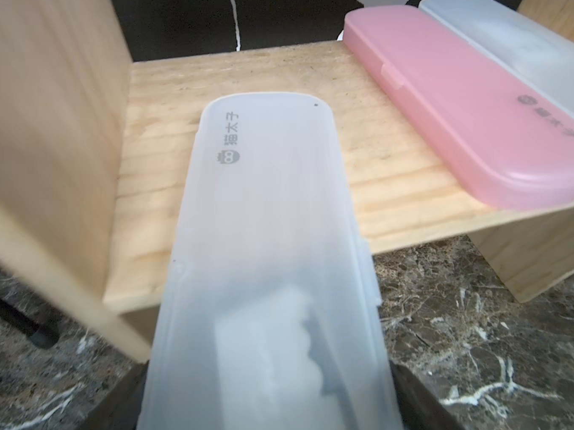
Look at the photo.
- In terms of distance from the camera, by what margin does the spot at pixel x=528, y=59 exceed the spot at pixel x=516, y=199? Give it in centimeters.
- ~6.4 cm
- Which is nearer to the camera, would you say: the pink case at x=479, y=116 or the spot at pixel x=552, y=187?
- the spot at pixel x=552, y=187
- Give the depth of the spot at pixel x=555, y=188 relative to the camera. Give it in centimeters.
- ~14.1 cm
- Could you figure out which of the spot at pixel x=440, y=313 and the spot at pixel x=475, y=224 is farther away?
- the spot at pixel x=440, y=313
- Taking depth into account, what's the distance between the pink case at x=479, y=116 and the spot at pixel x=516, y=199? Give it in centimeters.
- ~5.0 cm
- How far is the spot at pixel x=274, y=238 from where the picture was taken? Give it in centimeters.
- ~10.6 cm
